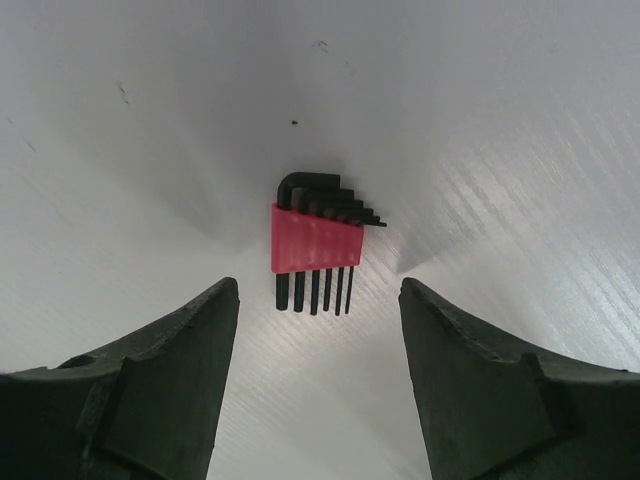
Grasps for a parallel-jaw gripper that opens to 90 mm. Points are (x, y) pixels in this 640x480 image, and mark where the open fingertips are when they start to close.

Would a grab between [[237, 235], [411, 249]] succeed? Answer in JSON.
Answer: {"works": true}

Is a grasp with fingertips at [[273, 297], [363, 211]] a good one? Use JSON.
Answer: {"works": false, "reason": "slips"}

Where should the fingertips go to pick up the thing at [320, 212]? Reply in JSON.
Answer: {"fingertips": [[247, 245], [388, 252]]}

